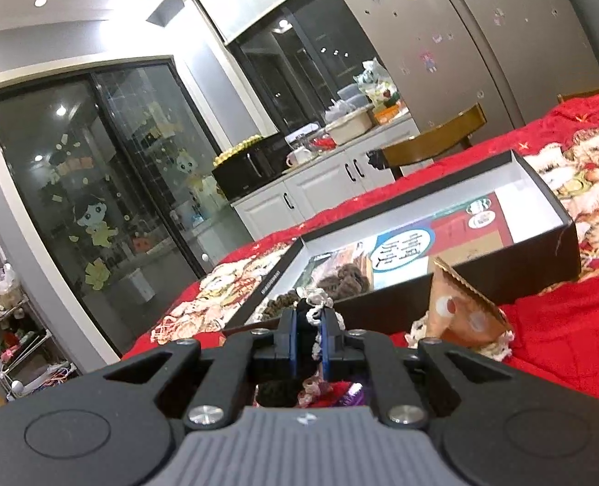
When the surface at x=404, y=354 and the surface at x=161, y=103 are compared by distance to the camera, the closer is the surface at x=404, y=354.
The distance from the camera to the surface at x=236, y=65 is 2.35 metres.
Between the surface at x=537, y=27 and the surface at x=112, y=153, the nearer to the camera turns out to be the surface at x=537, y=27.
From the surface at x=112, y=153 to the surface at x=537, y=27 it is 2.33 metres.
